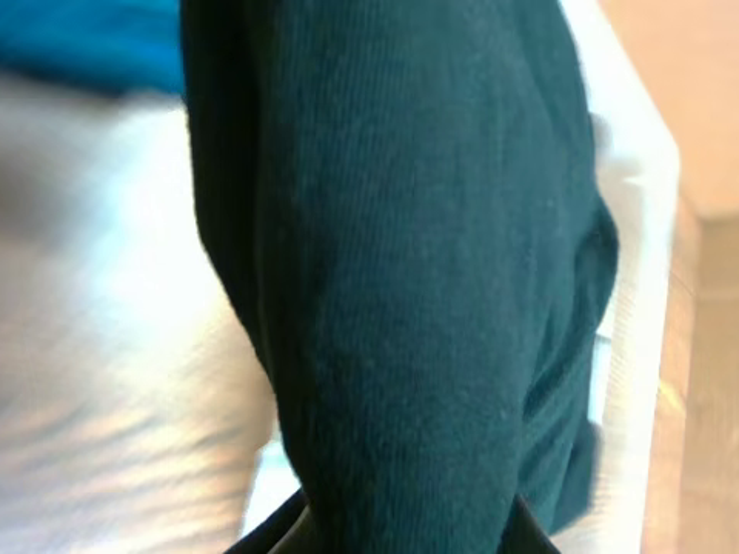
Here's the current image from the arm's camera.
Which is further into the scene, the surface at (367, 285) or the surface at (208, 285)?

the surface at (208, 285)

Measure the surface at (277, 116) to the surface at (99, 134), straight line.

roughly 7 in

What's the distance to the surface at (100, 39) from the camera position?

roughly 8 in

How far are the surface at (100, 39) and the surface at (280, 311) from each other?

roughly 8 in

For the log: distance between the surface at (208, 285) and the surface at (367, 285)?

roughly 8 in

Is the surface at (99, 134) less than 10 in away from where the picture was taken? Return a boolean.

true

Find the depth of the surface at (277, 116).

roughly 3 in

